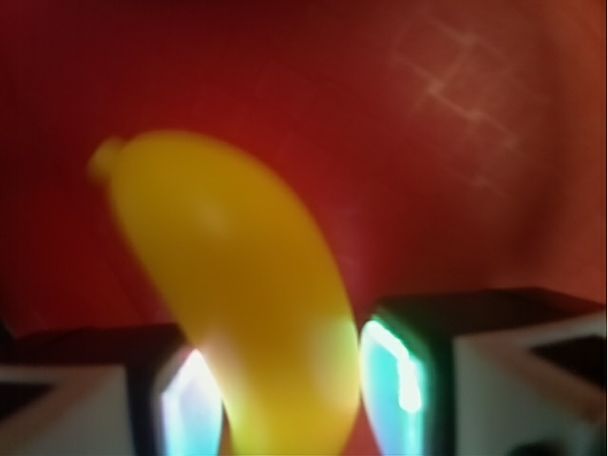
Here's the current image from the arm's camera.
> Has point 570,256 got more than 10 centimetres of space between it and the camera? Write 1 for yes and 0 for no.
0
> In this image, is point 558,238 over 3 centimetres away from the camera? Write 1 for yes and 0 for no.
1
